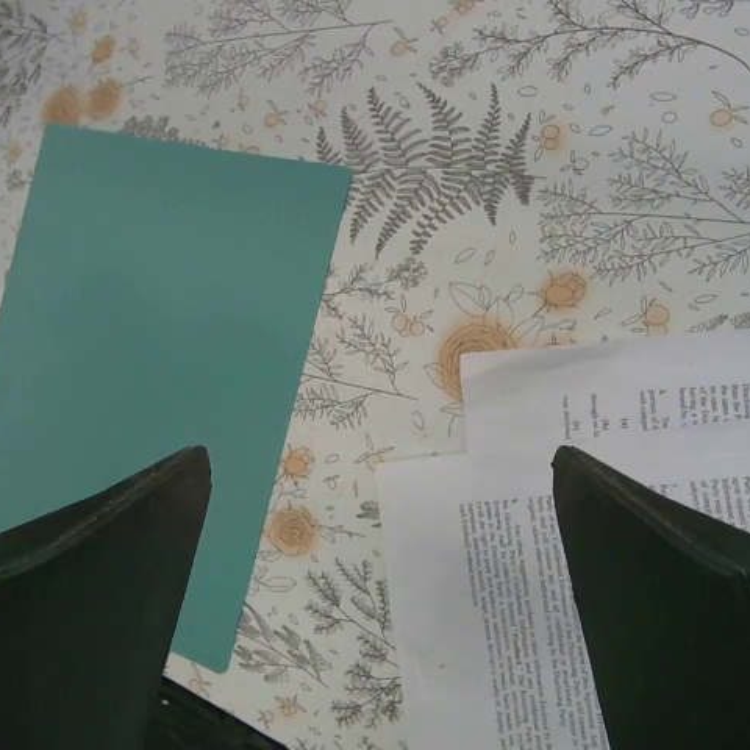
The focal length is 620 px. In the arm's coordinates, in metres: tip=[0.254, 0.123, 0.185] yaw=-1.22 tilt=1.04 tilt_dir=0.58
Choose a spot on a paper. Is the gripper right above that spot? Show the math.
Paper: pixel (535, 399)
Going straight down, the gripper lands at: (509, 458)
Offset right in the picture: about 0.013 m
Offset up in the picture: about 0.029 m
Picture right, in the arm's axes = (cos(yaw), sin(yaw)) = (cos(-1.22), sin(-1.22)) = (0.344, -0.939)
Picture up, in the arm's axes = (-sin(yaw), cos(yaw)) = (0.939, 0.344)
Move = offset right * picture right + offset up * picture up = 0.013 * (0.344, -0.939) + 0.029 * (0.939, 0.344) = (0.032, -0.002) m
New position = tip + move = (0.254, 0.123) + (0.032, -0.002) = (0.286, 0.121) m
Length of the move = sqrt(0.032^2 + (-0.002)^2) = 0.032 m
Lined up (within 0.02 m)? 0.032 >= 0.02, so no
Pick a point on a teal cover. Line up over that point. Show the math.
Teal cover: pixel (171, 261)
Going straight down, the gripper lands at: (509, 458)
Offset right in the picture: about -0.214 m
Offset up in the picture: about 0.126 m
Picture right, in the arm's axes = (cos(yaw), sin(yaw)) = (cos(-1.22), sin(-1.22)) = (0.344, -0.939)
Picture up, in the arm's axes = (-sin(yaw), cos(yaw)) = (0.939, 0.344)
Move = offset right * picture right + offset up * picture up = -0.214 * (0.344, -0.939) + 0.126 * (0.939, 0.344) = (0.045, 0.244) m
New position = tip + move = (0.254, 0.123) + (0.045, 0.244) = (0.299, 0.367) m
Length of the move = sqrt(0.045^2 + 0.244^2) = 0.248 m
Lined up before the move (within 0.02 m)? 0.248 >= 0.02, so no
